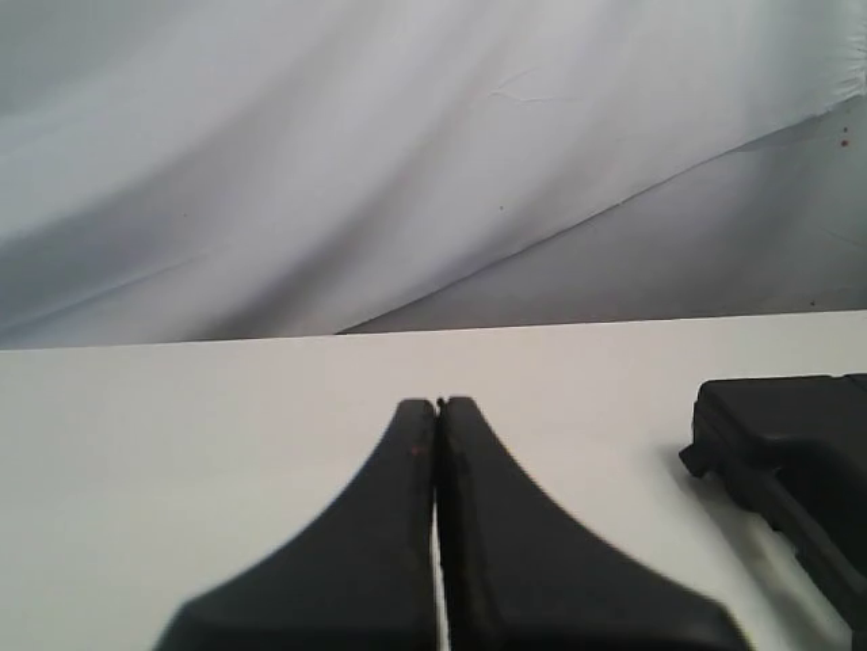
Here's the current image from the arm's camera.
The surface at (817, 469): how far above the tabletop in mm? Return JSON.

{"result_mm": 44}

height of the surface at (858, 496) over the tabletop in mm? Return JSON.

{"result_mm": 49}

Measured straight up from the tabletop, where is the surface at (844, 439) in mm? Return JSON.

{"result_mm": 57}

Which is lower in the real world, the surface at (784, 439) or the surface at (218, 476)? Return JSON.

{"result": "surface at (218, 476)"}

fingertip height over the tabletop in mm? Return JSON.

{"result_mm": 224}

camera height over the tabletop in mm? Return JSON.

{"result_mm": 297}

